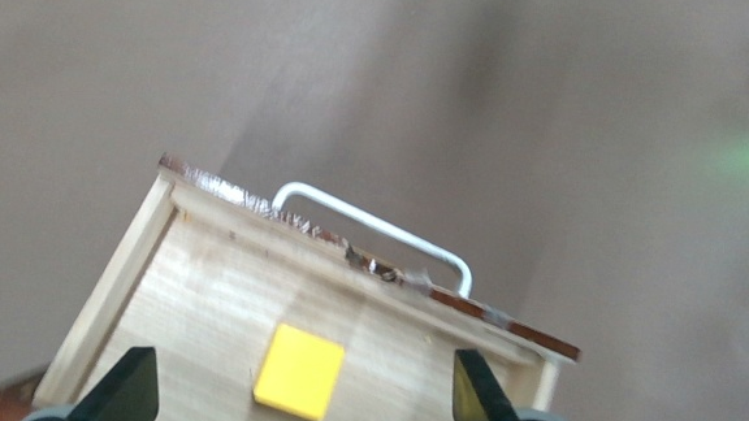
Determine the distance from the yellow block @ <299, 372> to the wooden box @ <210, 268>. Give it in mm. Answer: 111 mm.
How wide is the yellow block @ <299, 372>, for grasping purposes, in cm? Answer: 4.9 cm.
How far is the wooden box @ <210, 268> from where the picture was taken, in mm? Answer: 393 mm.
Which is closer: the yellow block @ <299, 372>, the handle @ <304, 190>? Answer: The yellow block.
